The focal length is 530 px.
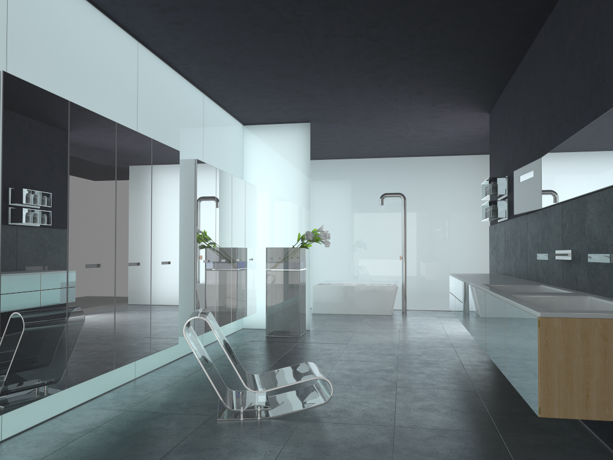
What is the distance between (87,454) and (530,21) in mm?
5643

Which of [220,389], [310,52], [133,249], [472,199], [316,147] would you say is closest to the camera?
[220,389]

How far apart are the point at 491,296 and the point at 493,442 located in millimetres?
1114

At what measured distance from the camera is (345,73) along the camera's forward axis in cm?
705

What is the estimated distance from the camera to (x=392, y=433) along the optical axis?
4123mm

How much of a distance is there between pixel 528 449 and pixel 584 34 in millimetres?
3275

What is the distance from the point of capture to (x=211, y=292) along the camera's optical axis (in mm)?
7109

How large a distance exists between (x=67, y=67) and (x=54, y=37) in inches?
10.6

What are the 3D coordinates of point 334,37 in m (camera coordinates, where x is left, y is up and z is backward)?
(-0.31, 2.26, -5.88)

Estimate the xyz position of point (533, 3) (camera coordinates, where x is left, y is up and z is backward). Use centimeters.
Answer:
(-217, 228, -507)

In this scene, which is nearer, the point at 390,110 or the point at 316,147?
the point at 390,110

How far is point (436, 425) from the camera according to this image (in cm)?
431

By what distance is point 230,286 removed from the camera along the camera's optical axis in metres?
7.90

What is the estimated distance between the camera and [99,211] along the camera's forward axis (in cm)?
449

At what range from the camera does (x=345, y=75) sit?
7.12 metres

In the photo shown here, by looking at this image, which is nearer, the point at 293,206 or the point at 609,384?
the point at 609,384

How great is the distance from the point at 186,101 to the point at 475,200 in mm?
7991

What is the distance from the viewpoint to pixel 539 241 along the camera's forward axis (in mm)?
5696

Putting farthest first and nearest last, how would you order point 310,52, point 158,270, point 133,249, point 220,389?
1. point 310,52
2. point 158,270
3. point 133,249
4. point 220,389

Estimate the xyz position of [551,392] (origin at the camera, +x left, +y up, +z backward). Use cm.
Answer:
(-130, -80, -281)

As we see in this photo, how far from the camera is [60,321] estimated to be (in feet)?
13.1

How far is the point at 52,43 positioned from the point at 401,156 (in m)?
9.73
